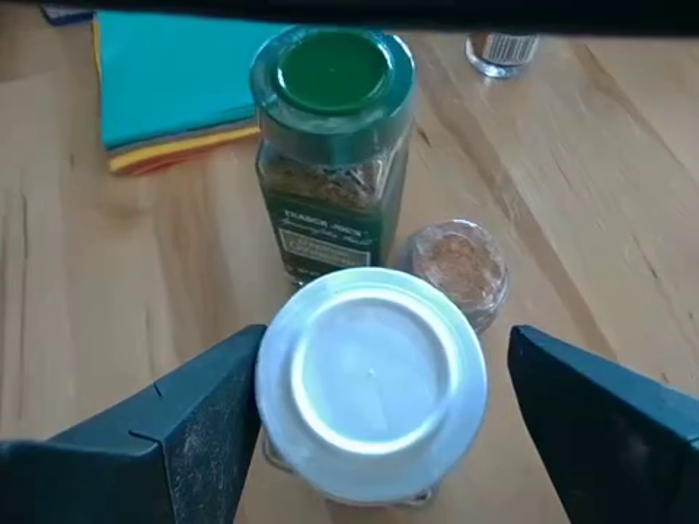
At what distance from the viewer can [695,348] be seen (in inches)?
7.84

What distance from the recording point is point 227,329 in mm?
207

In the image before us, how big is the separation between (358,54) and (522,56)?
17.2cm

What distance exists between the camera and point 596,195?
9.26 inches

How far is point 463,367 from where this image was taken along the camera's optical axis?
0.09m

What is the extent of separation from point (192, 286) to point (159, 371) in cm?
4.1

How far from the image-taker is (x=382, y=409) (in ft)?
0.28

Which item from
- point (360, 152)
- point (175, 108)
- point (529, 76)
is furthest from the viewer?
point (529, 76)

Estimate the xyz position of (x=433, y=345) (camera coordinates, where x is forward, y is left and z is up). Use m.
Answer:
(0.093, -0.017, -0.017)

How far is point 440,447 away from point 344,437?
1.8 cm

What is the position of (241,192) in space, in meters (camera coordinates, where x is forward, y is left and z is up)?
(0.239, 0.055, 0.035)

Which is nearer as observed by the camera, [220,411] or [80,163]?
[220,411]

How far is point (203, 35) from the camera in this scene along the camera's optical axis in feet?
0.88

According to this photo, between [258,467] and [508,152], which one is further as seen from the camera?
[508,152]

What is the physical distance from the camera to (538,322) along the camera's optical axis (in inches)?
8.11

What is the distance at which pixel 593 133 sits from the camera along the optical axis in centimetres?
25.3

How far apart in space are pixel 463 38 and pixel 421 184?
11.3cm

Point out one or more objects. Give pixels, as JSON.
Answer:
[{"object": "white-lidded clear seasoning jar", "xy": [370, 382]}]
